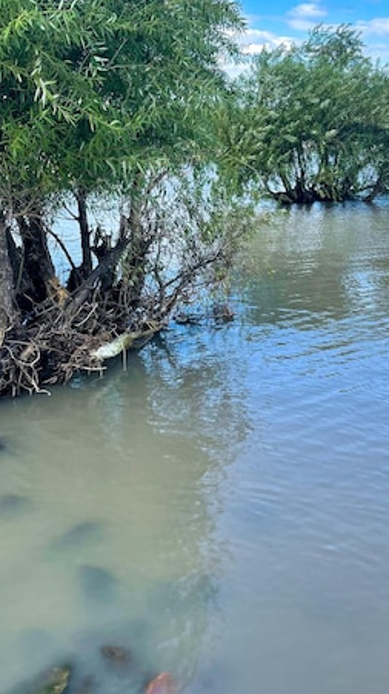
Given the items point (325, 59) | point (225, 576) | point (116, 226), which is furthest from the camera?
point (325, 59)

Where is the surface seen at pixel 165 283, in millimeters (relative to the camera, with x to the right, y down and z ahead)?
(-490, -1060, 11930)

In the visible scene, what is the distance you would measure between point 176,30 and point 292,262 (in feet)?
33.6

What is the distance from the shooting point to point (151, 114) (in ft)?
28.2

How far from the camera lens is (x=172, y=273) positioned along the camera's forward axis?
13.1 m

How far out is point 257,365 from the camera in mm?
10768

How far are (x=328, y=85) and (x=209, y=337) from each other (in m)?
19.1

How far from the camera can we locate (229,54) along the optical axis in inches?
465

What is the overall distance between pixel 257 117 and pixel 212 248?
15.9 meters

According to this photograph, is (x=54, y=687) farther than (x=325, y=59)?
No

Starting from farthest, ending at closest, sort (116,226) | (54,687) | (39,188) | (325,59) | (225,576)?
(325,59)
(116,226)
(39,188)
(225,576)
(54,687)

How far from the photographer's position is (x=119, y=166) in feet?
28.0

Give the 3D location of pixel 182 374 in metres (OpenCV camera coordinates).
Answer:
(-0.18, 0.41, 10.64)

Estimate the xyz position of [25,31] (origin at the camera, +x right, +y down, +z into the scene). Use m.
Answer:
(-1.78, -3.31, 7.36)

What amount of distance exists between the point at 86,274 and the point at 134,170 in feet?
9.89

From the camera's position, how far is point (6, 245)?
9.83 m

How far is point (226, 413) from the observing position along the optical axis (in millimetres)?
9164

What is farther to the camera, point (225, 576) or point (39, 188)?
point (39, 188)

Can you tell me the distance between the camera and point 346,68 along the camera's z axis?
30291mm

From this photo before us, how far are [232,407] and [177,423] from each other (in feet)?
2.70

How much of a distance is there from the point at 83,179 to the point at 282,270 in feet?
30.3

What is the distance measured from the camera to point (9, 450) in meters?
8.22
